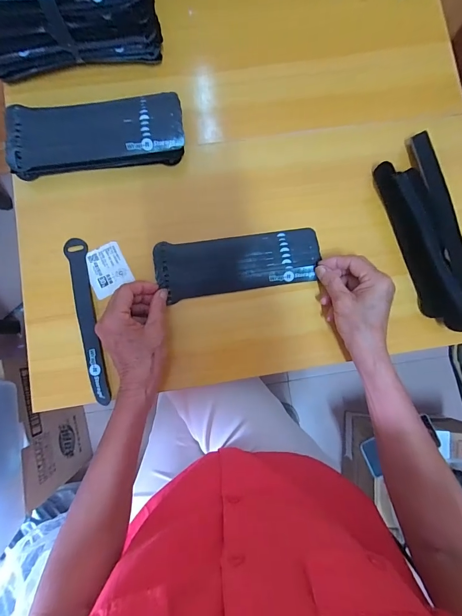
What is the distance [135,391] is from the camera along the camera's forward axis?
32.2cm

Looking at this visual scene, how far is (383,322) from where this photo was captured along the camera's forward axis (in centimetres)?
33.8

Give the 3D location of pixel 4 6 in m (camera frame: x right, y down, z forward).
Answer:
(-0.231, -0.307, 0.326)

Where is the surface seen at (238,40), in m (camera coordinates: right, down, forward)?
(0.010, -0.384, 0.459)

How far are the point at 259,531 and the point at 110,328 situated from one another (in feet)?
0.77

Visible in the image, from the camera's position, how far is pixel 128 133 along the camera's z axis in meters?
0.38

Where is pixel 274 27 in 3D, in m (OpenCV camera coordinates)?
(0.062, -0.403, 0.460)

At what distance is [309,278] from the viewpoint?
1.271 feet

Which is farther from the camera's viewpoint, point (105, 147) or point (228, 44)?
point (228, 44)

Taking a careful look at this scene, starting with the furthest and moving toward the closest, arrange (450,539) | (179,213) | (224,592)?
(179,213) > (450,539) > (224,592)

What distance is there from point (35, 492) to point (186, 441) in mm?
366

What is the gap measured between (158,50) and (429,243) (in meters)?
0.41

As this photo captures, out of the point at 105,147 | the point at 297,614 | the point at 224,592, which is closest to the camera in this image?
the point at 297,614

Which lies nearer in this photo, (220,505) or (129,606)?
(129,606)

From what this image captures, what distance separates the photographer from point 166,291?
1.228ft

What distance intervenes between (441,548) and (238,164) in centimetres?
46.9

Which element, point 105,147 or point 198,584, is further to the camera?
point 105,147

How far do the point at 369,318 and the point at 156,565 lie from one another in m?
0.29

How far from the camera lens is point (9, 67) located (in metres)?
0.38

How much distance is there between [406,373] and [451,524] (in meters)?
0.72

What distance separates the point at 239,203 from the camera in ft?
1.42

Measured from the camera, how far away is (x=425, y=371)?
3.037 ft

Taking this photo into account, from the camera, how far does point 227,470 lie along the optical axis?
0.37 m
